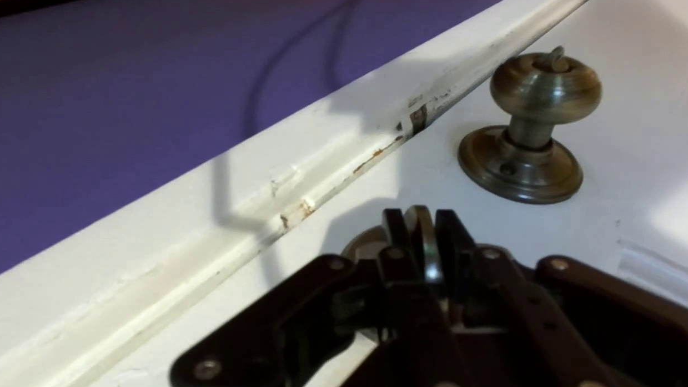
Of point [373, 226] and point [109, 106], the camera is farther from point [109, 106].
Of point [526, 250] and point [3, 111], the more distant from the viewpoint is point [3, 111].
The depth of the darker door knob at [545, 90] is 193 mm.
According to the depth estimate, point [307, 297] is 105 mm from the camera.
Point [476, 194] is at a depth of 219 mm.
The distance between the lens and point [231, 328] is 93 mm.
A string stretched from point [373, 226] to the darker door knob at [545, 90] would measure 104 mm.
